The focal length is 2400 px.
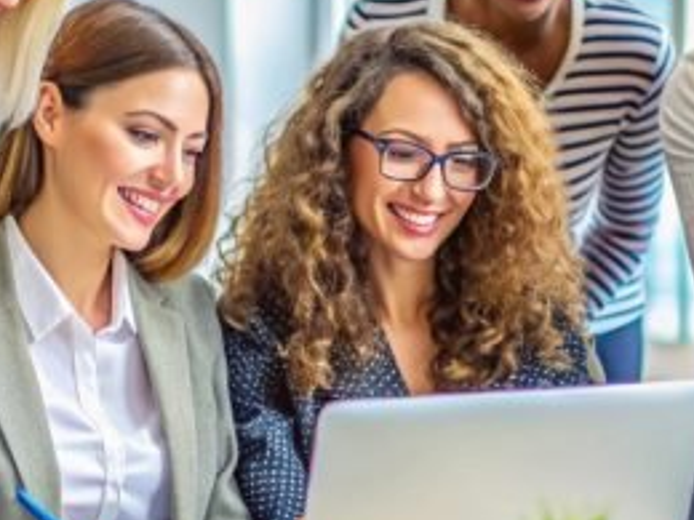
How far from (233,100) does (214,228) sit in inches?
86.1

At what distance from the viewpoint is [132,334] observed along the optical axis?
7.78 feet

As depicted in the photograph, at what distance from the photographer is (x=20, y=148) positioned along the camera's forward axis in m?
2.41

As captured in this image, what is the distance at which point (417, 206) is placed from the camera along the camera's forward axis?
248cm

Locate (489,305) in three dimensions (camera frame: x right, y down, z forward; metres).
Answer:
(0.15, 0.05, 2.52)

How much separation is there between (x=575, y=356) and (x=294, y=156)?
373 millimetres

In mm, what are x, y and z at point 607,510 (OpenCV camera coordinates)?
(221, 213, 2038)

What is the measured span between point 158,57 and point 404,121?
294mm

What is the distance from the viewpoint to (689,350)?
4125 mm

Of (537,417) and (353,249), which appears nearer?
(537,417)

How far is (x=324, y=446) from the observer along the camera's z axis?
189 cm

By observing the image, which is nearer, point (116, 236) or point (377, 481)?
point (377, 481)

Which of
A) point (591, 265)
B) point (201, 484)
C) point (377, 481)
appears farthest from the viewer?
point (591, 265)

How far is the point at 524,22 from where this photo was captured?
3110mm

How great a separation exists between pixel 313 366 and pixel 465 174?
0.87ft

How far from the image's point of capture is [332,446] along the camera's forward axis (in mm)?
1893

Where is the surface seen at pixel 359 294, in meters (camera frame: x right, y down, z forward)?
(0.01, 0.04, 2.49)

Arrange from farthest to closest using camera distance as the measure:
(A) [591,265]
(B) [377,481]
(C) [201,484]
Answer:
(A) [591,265] → (C) [201,484] → (B) [377,481]

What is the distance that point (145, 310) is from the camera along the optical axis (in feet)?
7.77

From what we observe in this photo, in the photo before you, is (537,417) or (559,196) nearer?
(537,417)

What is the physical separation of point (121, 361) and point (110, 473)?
12 centimetres

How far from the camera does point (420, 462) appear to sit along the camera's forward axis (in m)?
1.94

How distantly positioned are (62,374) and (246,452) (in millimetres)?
222
